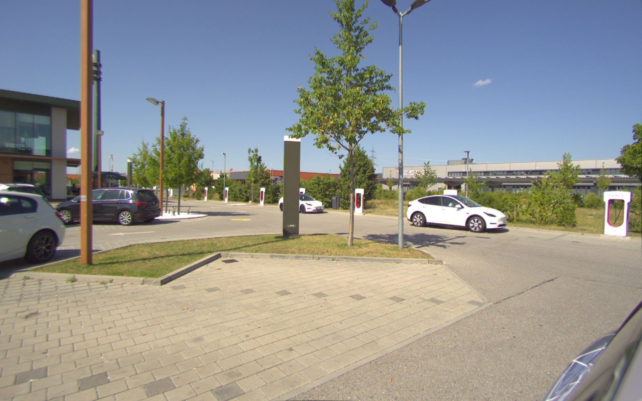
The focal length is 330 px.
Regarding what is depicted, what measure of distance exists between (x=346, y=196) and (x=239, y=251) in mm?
20054

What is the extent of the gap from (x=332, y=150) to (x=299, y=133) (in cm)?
95

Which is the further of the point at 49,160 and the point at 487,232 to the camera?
the point at 49,160

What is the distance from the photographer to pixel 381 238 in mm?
11159

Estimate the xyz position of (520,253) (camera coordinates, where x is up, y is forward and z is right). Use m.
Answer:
(-1.44, 8.69, 5.33)

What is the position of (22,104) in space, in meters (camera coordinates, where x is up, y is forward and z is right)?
(8.04, 30.11, -26.69)

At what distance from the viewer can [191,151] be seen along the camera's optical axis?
1772cm

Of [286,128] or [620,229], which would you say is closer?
[286,128]

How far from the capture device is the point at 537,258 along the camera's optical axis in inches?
316

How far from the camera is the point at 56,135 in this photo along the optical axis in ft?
104

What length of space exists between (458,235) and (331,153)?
6.64 meters

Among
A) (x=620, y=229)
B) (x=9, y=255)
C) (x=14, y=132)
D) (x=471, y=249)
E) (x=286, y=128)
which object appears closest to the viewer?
(x=9, y=255)

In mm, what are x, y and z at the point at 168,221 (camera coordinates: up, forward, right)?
(-1124, 15964, -7125)

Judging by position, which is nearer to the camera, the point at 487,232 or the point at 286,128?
the point at 286,128

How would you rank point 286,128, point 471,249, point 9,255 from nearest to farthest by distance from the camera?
point 9,255 → point 286,128 → point 471,249

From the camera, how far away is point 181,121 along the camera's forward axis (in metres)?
18.2

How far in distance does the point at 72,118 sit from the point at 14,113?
673cm

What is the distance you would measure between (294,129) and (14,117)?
34.7 m

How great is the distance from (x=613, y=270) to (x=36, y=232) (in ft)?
38.7

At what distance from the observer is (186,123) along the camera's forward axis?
1841 cm

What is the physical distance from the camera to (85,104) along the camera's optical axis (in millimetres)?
5986

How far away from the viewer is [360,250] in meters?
8.21

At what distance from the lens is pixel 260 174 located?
48.2 meters
